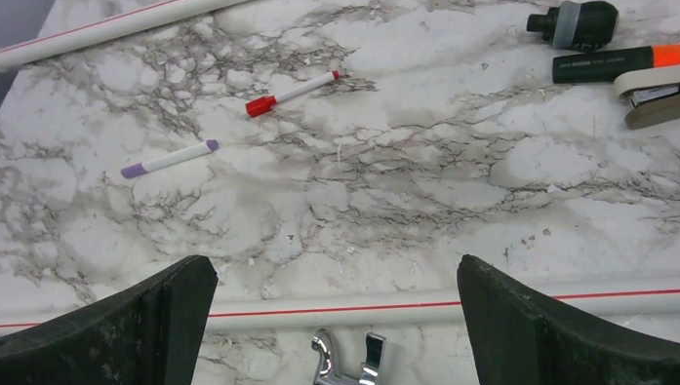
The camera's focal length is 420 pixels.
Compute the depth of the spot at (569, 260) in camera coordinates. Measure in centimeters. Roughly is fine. 32 centimeters
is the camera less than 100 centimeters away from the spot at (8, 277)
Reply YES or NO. YES
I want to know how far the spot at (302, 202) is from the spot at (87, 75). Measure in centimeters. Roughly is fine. 38 centimeters
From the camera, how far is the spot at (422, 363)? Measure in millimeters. 333 millimeters
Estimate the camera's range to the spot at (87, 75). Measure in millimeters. 577 millimeters
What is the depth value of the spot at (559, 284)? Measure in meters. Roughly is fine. 0.31 meters
